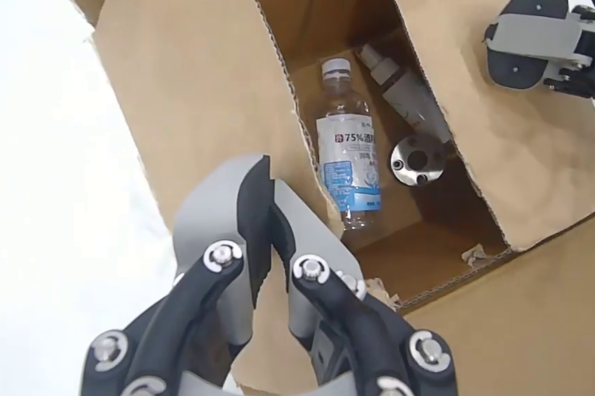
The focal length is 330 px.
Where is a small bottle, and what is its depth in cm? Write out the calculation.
Pixel: (346, 138)
Edge pixels: (336, 58), (355, 229)
Size in the image = √((355 − 336)² + (229 − 58)²) = 172 px
True size ≈ 17.3 cm
Distance from the camera = focal length × true size / size in the image = 330 × 17.3 / 172 = 33.2 cm
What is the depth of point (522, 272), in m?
0.203
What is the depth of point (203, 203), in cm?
10.5
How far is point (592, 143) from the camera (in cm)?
21.6
